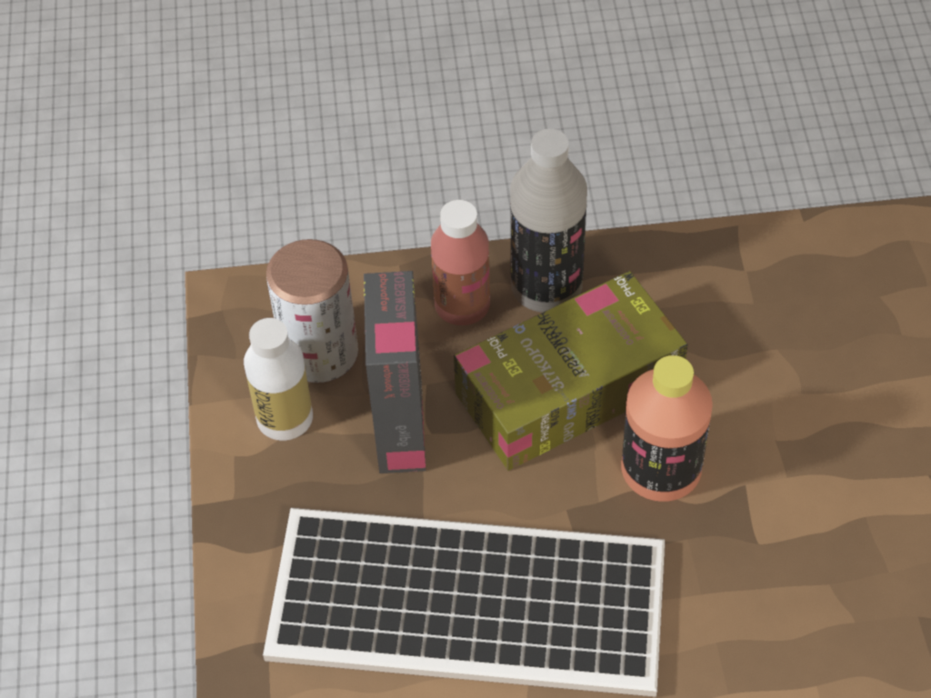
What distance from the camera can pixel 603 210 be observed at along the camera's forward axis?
2.848 metres

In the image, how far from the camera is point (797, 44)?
3.043 meters

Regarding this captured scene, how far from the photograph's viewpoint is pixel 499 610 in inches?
54.71

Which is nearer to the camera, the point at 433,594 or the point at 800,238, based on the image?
the point at 433,594

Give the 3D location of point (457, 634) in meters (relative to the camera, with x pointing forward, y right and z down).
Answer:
(1.379, -0.006, 0.219)

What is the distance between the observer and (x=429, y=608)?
54.93 inches

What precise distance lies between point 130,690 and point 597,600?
117.7cm

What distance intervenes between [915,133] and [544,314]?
160.8 centimetres

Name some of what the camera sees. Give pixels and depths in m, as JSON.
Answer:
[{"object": "box", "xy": [394, 371], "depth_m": 1.358}]

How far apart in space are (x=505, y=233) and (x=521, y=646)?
1511 millimetres

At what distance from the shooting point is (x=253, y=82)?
3023mm

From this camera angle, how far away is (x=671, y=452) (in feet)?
4.585

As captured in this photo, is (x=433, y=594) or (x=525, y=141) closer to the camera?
(x=433, y=594)

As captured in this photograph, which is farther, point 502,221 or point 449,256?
point 502,221

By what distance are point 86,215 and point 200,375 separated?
1397 mm

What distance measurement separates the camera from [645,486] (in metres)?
1.449

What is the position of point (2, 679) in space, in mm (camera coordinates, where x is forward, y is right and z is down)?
(2414, -622, 444)

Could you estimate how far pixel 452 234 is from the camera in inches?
58.15
